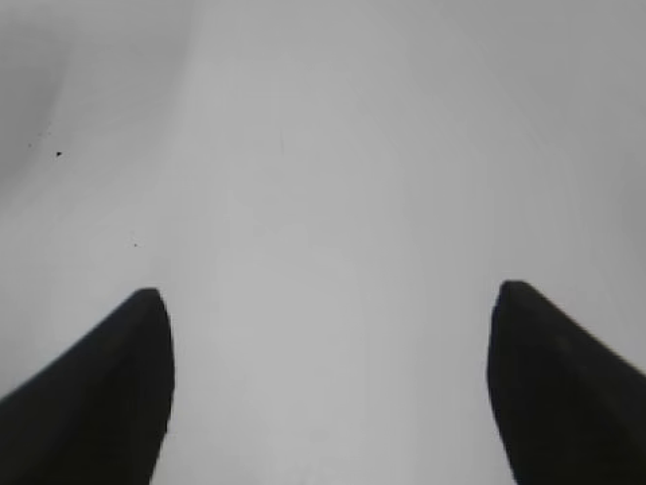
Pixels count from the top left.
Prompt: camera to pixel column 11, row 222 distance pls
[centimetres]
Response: 38.4 centimetres

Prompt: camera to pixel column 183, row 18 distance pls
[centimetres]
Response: 48.2 centimetres

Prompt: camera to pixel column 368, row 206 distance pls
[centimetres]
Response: 39.5 centimetres

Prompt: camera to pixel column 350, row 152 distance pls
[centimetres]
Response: 41.7 centimetres

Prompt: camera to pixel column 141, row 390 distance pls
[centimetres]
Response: 10.4 centimetres

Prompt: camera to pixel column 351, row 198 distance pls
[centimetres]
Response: 39.8 centimetres

